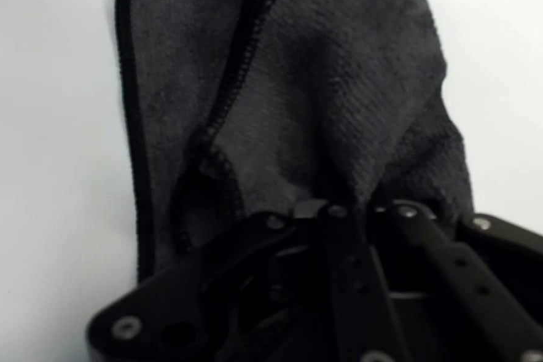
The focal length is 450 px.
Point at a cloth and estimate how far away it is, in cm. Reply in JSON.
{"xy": [281, 59], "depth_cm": 14.2}
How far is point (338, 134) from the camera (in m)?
0.13
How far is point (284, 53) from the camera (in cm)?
14.1
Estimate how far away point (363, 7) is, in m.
0.14
